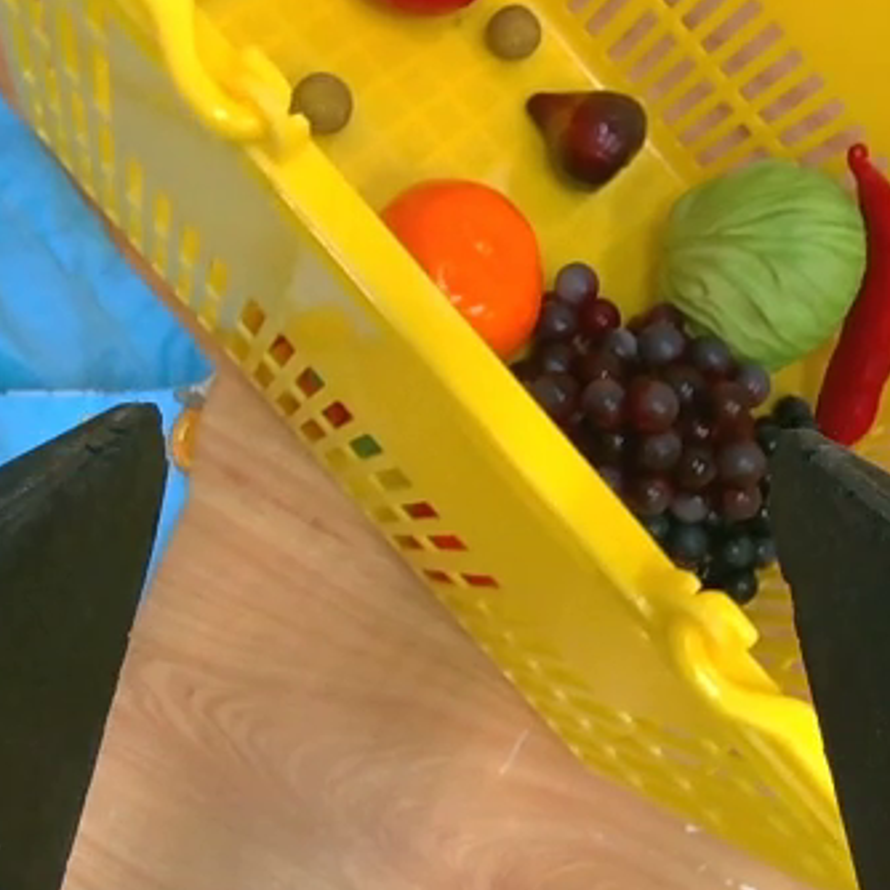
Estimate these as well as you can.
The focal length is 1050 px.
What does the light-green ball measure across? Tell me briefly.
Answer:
I'd put it at 3.6 inches.
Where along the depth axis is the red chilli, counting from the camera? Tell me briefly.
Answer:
Depth: 19.9 inches.
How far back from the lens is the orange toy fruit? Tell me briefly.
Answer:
Roughly 17.0 inches from the viewpoint.
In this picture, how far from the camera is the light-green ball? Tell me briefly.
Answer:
Approximately 18.0 inches.
